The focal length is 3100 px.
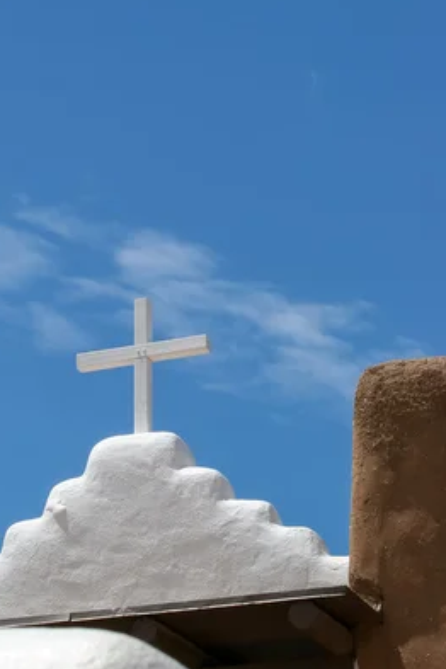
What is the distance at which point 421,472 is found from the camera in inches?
612

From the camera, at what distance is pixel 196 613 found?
1479cm

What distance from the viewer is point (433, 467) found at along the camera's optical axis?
15.5m

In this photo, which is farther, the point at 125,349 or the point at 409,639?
the point at 125,349

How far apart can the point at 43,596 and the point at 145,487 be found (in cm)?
85

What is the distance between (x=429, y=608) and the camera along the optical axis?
15.1m

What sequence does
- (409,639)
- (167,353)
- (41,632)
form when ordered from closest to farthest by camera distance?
1. (41,632)
2. (409,639)
3. (167,353)

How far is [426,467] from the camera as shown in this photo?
15555mm

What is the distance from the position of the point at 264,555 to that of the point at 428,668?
7.25 ft

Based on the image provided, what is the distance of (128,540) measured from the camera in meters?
17.6

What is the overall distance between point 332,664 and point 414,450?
115 cm

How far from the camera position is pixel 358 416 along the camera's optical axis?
626 inches

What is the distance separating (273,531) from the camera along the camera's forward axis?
17118 millimetres

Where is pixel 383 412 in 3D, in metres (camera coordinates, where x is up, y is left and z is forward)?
(-0.40, -0.82, 15.76)

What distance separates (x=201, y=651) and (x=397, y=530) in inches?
48.6

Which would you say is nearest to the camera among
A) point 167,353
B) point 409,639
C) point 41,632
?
point 41,632

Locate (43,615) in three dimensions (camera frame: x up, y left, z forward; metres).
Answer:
(-1.47, 0.94, 16.24)

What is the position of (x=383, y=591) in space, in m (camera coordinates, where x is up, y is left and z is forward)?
(-1.27, -0.80, 15.38)

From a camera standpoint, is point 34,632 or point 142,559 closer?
point 34,632

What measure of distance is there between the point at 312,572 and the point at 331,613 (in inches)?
69.3

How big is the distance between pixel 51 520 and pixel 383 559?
305 centimetres

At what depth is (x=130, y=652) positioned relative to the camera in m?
3.85
